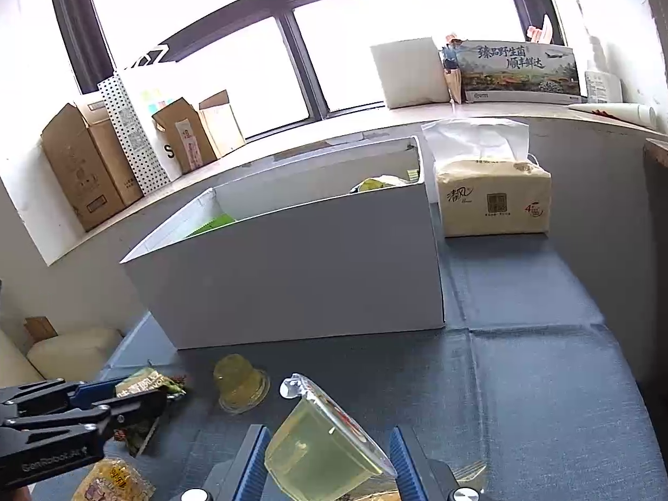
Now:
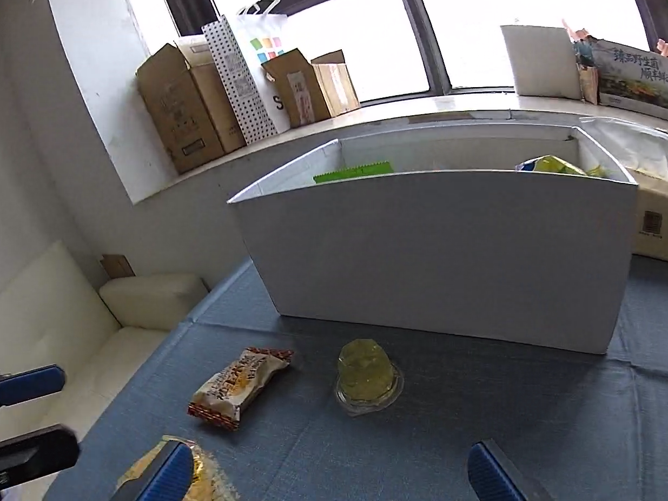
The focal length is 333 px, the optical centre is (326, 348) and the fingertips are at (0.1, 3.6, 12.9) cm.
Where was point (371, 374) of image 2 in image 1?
[241, 381]
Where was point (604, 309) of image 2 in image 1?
[429, 291]
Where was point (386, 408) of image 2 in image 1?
[258, 405]
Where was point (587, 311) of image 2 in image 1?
[411, 295]
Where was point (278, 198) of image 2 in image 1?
[161, 253]
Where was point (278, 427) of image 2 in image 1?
[180, 436]
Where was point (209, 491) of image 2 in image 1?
[134, 491]
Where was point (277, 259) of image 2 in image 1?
[168, 305]
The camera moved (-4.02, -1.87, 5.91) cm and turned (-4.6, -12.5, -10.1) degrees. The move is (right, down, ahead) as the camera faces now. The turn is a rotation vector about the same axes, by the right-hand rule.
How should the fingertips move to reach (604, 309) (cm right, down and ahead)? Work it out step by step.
In image 1: (429, 291)
Lens distortion: too large to triangulate
Estimated depth ≈ 15.0 cm
Right of the camera ≈ 17.0 cm
Down from the camera ≈ -2.4 cm
From the fingertips = (right, down, depth) - fingertips = (17.0, -2.4, 15.0) - (0.1, 3.6, 12.9) = (16.9, -6.0, 2.1) cm
Between the fingers? no
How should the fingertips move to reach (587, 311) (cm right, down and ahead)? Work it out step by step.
In image 1: (411, 295)
Lens distortion: too large to triangulate
Estimated depth ≈ 15.8 cm
Right of the camera ≈ 16.0 cm
Down from the camera ≈ -2.3 cm
From the fingertips = (right, down, depth) - fingertips = (16.0, -2.3, 15.8) - (0.1, 3.6, 12.9) = (15.9, -5.9, 2.9) cm
Between the fingers? no
